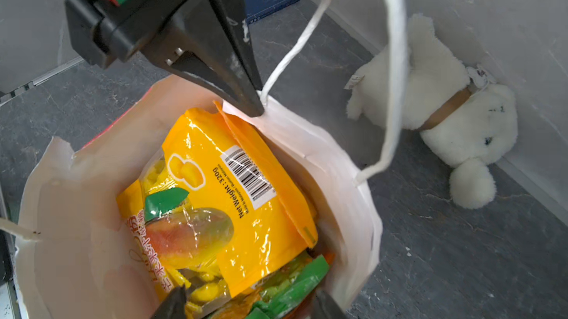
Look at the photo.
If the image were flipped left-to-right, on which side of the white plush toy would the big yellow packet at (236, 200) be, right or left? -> right
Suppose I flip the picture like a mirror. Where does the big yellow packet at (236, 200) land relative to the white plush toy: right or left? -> right
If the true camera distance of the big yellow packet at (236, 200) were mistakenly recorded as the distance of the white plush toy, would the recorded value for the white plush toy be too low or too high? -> too low
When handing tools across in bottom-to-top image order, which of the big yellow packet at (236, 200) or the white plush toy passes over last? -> the white plush toy
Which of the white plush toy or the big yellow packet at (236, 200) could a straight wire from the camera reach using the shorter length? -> the big yellow packet
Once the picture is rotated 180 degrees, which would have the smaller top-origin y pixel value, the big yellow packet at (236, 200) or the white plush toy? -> the big yellow packet
